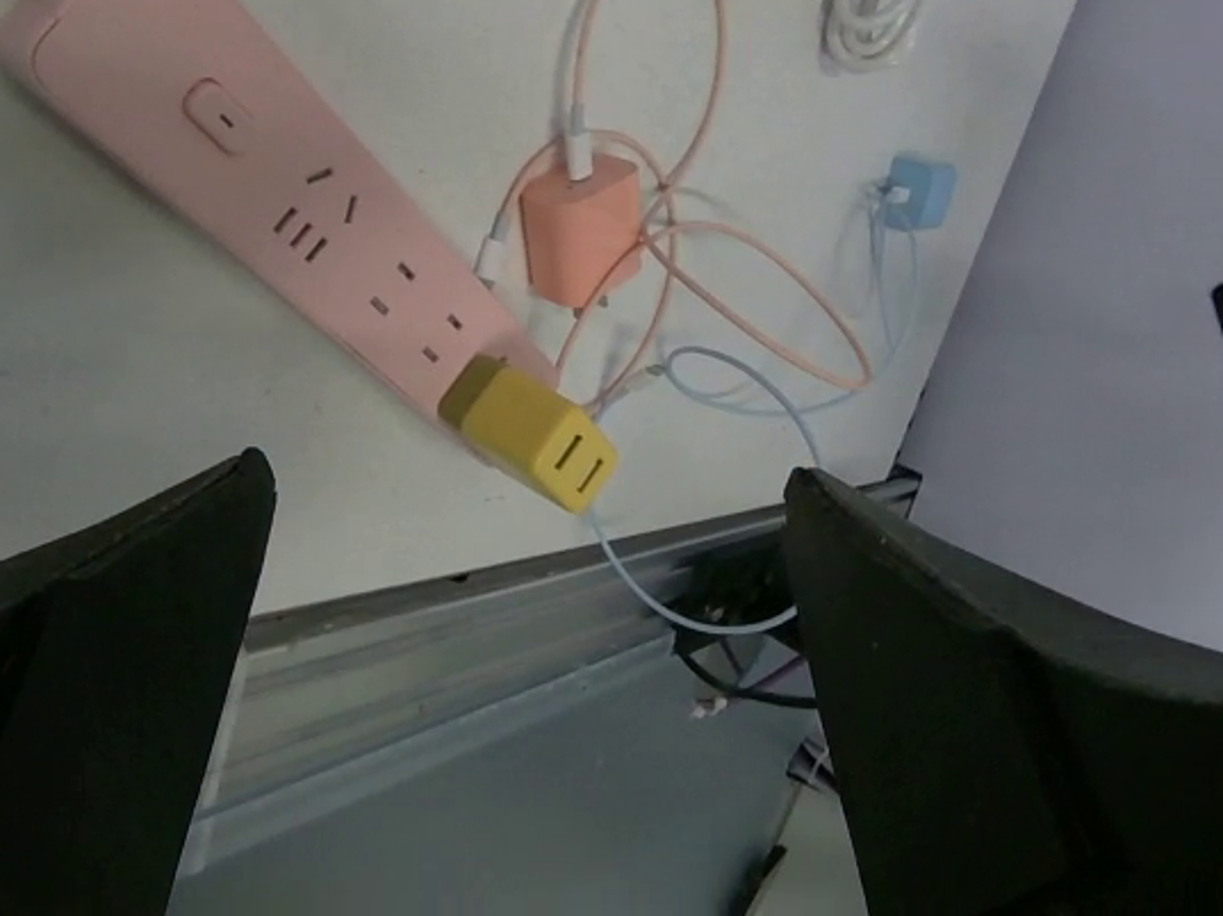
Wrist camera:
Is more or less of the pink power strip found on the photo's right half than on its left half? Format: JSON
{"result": "less"}
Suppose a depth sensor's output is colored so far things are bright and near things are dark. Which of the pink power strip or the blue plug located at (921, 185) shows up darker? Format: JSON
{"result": "the pink power strip"}
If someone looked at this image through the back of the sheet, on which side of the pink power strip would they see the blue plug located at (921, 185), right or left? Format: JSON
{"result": "left"}
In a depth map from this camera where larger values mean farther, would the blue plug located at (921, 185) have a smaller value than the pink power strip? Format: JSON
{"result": "no"}
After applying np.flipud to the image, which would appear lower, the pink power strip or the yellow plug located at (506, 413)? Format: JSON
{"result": "the pink power strip"}
